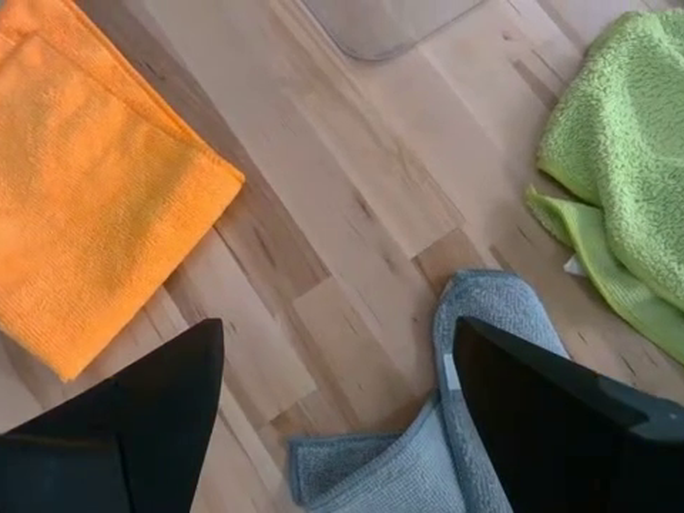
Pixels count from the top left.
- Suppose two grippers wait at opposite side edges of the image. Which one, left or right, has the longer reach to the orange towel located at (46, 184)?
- right
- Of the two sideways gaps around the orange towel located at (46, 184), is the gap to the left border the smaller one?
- yes
